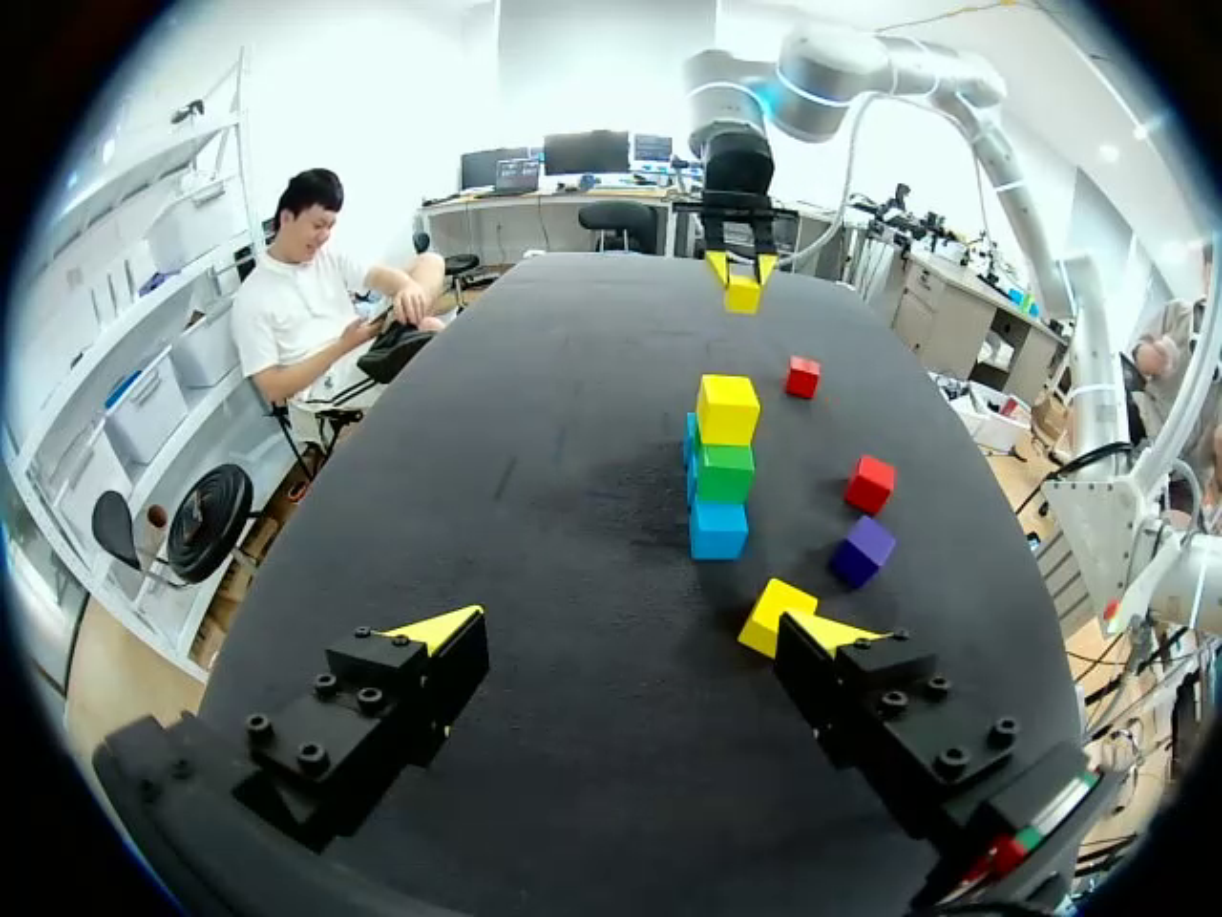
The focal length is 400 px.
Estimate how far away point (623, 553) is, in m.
0.25
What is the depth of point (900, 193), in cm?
151.6
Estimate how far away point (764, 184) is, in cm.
32.1
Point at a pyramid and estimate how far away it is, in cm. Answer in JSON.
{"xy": [720, 467], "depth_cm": 22.4}
